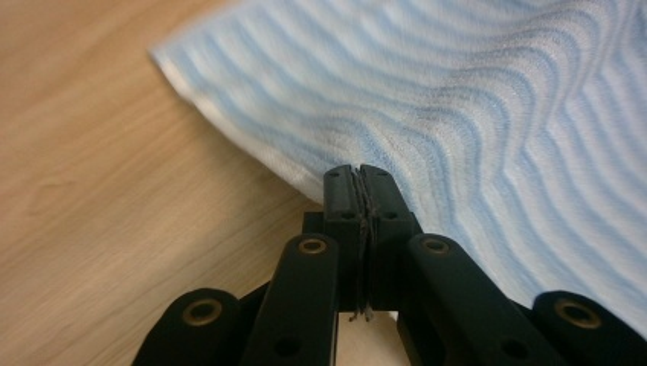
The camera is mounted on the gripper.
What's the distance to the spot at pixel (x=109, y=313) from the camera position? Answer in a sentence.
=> The spot at pixel (x=109, y=313) sits 0.139 metres from the camera.
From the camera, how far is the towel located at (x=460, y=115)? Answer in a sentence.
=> From the lens, the towel located at (x=460, y=115) is about 0.165 metres away.
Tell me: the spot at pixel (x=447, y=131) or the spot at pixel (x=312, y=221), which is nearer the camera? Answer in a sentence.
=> Looking at the spot at pixel (x=447, y=131) and the spot at pixel (x=312, y=221), the camera sits closer to the spot at pixel (x=312, y=221).
